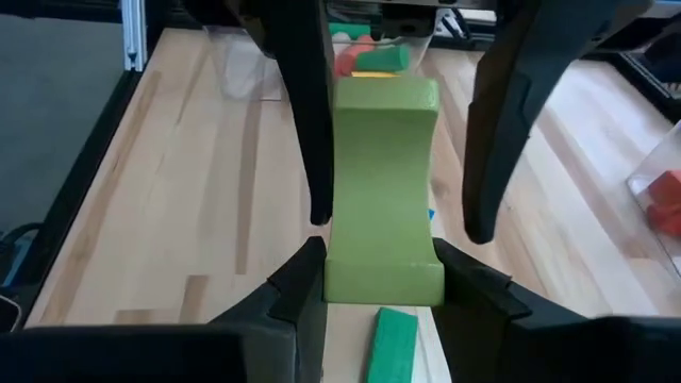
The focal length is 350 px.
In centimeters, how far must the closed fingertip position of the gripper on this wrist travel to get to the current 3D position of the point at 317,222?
2.2

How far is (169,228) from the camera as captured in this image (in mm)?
290

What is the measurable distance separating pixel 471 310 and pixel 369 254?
26 mm

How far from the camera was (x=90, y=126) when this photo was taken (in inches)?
14.13

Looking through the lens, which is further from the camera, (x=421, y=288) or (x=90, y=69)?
(x=90, y=69)

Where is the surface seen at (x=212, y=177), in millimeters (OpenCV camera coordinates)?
(-126, -16, 329)

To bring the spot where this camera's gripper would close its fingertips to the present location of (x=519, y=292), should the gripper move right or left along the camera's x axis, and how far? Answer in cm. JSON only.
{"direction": "right", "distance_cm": 2.5}

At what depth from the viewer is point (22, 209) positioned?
0.286 metres

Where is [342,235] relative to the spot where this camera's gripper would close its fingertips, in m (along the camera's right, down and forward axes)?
(-0.011, -0.008, -0.019)

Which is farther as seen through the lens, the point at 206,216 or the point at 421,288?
the point at 206,216

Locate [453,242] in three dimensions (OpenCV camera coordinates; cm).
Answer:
(10.0, 4.4, 31.9)

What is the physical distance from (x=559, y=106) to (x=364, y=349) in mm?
443

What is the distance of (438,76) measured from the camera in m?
0.500

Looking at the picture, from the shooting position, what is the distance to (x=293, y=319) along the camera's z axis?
0.062 m

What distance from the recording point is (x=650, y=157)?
38.1 cm

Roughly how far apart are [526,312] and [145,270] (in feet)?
0.909

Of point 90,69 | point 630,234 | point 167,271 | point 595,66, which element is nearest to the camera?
point 167,271

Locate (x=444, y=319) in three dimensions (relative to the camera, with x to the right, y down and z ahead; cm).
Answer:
(2.5, 3.2, 8.8)

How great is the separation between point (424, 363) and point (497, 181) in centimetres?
19.2

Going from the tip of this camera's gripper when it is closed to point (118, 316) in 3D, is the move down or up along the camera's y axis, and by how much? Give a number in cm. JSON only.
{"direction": "down", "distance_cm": 6.7}

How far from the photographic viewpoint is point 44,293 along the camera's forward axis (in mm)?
244

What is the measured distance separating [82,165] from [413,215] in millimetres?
345

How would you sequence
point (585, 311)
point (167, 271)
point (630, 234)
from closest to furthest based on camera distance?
point (167, 271) → point (585, 311) → point (630, 234)

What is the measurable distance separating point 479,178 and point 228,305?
0.216 metres

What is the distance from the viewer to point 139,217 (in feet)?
0.957

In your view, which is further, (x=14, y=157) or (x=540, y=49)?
(x=14, y=157)

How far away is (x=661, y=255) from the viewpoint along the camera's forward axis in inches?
13.40
